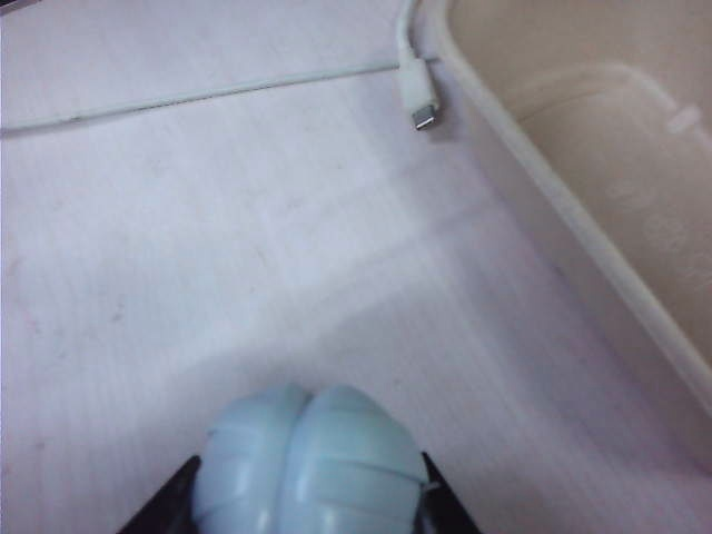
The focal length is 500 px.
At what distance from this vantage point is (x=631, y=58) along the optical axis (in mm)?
193

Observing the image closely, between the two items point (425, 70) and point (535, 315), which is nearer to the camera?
point (535, 315)

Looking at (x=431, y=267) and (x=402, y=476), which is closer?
(x=402, y=476)

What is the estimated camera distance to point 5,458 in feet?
0.45

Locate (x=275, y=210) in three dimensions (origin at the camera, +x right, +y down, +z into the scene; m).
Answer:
(-0.030, -0.019, 0.174)

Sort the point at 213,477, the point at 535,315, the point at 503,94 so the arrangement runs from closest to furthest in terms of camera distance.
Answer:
the point at 213,477 < the point at 535,315 < the point at 503,94

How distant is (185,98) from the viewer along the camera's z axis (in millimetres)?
201

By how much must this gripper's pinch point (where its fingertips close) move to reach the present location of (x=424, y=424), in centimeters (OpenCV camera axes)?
(2.6, 0.7, 4.4)

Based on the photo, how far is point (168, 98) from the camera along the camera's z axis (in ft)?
0.66

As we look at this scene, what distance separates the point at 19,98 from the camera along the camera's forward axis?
202 mm

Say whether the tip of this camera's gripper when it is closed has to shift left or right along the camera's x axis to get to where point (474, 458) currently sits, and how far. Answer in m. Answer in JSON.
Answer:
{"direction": "right", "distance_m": 0.039}

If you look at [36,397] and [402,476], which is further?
[36,397]

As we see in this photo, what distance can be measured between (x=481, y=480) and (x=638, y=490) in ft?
0.13

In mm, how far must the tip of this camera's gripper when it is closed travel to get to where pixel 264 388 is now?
53

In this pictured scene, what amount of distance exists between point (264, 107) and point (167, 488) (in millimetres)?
151

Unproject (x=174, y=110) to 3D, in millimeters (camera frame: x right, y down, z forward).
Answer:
(-73, -60, 198)

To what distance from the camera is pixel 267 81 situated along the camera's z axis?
20.4 centimetres

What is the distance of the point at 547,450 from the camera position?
0.14 meters

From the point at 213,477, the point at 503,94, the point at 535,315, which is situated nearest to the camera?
the point at 213,477

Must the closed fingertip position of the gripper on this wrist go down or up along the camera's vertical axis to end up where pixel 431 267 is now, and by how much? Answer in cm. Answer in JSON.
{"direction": "up", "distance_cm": 3.6}

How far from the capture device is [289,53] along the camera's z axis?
0.21 metres

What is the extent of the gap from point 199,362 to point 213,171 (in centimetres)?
7.1

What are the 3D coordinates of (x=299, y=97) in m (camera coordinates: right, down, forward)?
(-0.025, -0.066, 0.200)

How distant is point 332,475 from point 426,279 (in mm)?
89

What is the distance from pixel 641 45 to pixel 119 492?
0.23 m

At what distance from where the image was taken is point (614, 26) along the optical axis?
0.19 metres
